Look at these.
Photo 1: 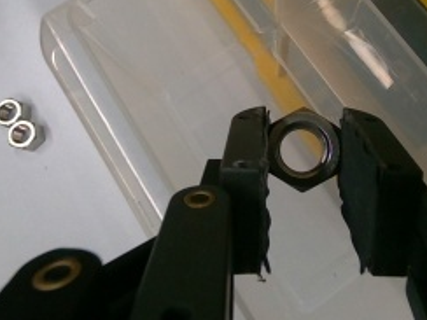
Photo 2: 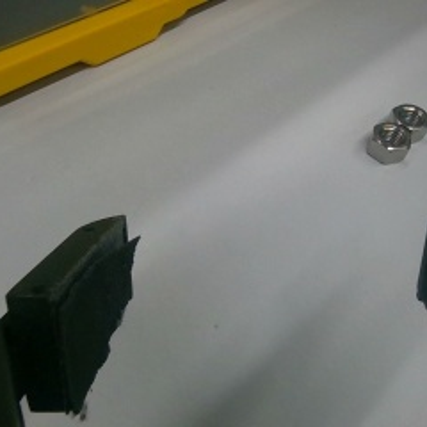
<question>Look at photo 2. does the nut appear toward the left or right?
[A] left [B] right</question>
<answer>[B] right</answer>
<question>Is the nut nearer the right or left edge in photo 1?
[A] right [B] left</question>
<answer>[B] left</answer>
